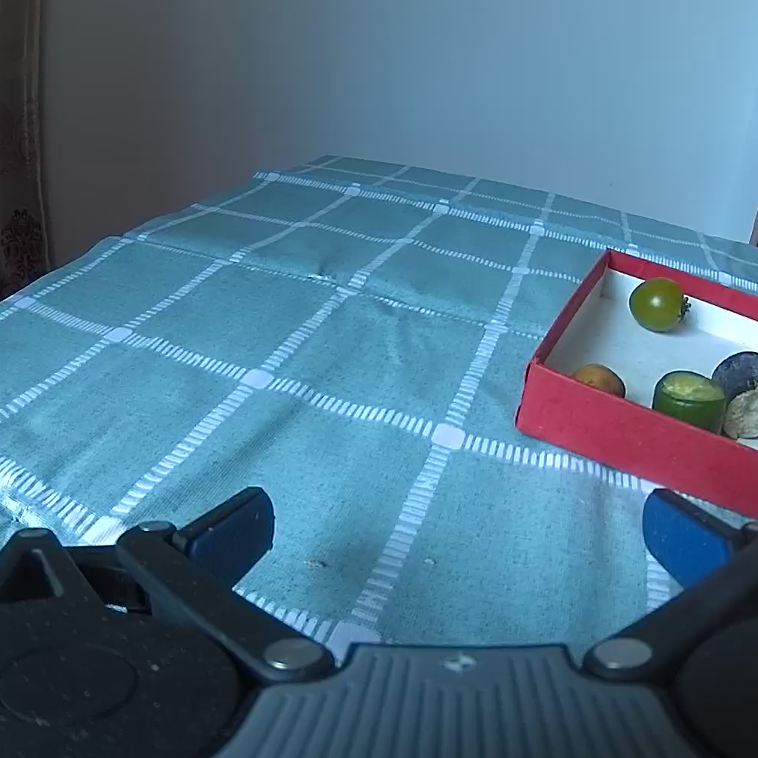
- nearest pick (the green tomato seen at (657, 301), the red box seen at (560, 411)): red box
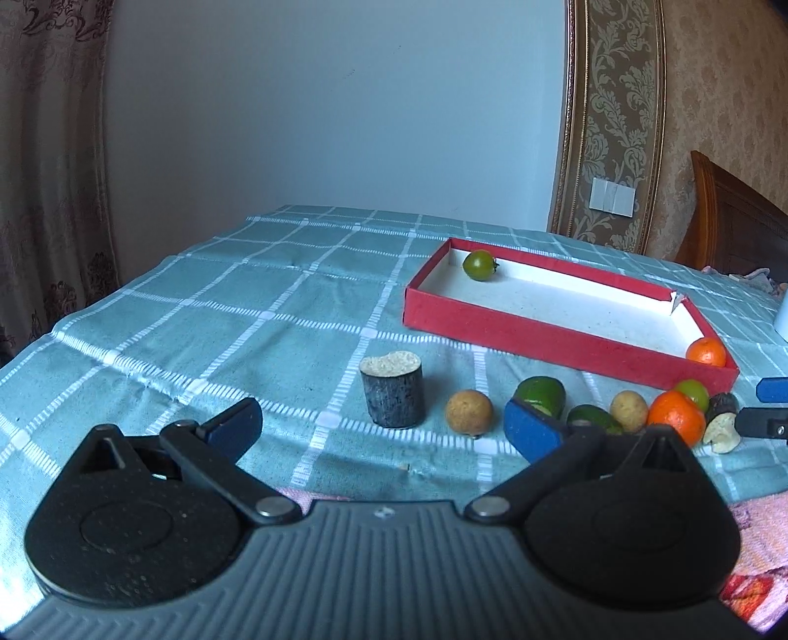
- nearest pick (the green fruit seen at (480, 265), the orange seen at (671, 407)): orange
